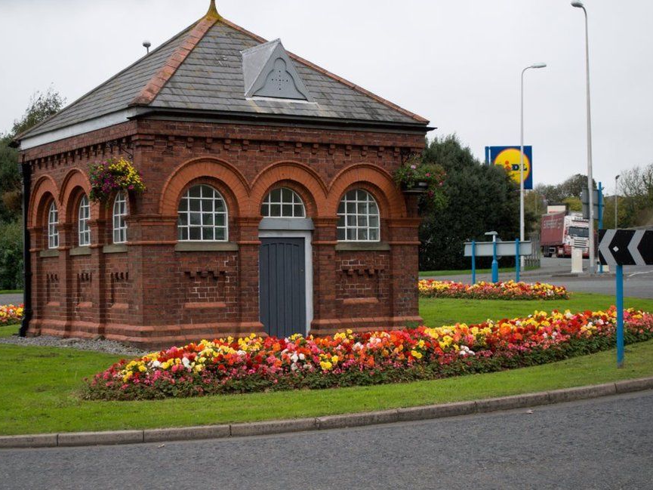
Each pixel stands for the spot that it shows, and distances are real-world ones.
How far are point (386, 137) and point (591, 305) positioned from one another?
8.58 m

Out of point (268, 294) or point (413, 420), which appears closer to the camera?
point (413, 420)

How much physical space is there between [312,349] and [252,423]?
357 centimetres

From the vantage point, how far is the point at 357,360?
1421 centimetres

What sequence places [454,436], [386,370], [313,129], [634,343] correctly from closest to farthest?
1. [454,436]
2. [386,370]
3. [634,343]
4. [313,129]

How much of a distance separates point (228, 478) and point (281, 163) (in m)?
11.8

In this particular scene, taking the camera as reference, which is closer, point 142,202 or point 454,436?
point 454,436

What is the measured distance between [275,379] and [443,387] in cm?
233

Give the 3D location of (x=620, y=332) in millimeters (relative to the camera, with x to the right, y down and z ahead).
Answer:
(4230, 1258, 14197)

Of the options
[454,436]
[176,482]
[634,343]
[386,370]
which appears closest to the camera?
[176,482]

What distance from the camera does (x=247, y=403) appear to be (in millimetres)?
12243

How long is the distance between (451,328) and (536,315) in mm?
1993

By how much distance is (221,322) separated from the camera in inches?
759

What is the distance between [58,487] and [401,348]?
713cm

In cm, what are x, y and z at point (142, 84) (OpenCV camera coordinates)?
(-380, -332, 2024)

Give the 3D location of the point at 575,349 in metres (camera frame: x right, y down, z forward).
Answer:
(4.06, 1.71, 16.10)

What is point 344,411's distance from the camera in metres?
11.4

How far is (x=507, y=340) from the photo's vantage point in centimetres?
1557

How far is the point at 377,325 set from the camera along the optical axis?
68.6ft

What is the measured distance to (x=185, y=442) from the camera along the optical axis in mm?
10484

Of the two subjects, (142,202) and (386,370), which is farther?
(142,202)

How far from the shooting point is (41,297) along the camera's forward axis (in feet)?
75.4

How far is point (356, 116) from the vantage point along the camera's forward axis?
20.6 m
